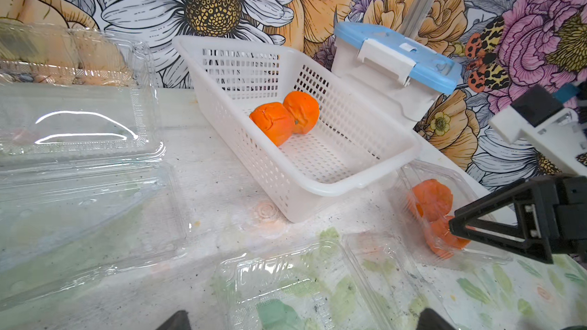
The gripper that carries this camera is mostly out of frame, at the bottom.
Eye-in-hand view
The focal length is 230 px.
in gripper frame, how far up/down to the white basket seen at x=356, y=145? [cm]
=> down 3.8cm
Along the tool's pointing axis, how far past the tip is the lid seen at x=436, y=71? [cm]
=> ~36.6cm
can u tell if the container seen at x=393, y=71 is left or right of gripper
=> right
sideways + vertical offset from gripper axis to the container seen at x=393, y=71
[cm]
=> right 15.0cm and up 8.3cm
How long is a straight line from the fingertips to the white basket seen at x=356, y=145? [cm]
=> ~39.0cm
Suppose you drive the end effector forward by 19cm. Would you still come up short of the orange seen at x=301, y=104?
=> yes
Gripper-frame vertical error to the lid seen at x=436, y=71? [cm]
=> up 8.3cm
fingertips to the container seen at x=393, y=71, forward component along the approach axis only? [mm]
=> ~383mm
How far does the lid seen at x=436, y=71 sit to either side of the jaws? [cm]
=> right 21.6cm
